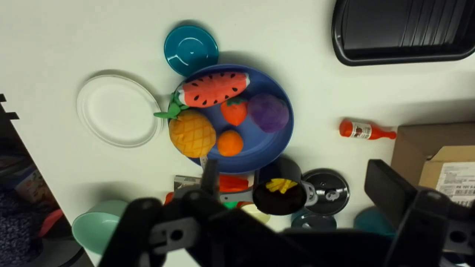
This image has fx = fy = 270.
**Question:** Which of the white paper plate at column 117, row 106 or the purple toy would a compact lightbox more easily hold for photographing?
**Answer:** the purple toy

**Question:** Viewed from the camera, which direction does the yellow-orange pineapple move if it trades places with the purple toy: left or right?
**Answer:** right

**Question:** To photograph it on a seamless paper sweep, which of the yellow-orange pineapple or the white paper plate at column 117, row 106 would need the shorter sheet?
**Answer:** the yellow-orange pineapple

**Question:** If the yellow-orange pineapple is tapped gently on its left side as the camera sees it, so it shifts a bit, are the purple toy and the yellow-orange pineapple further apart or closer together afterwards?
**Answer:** closer together

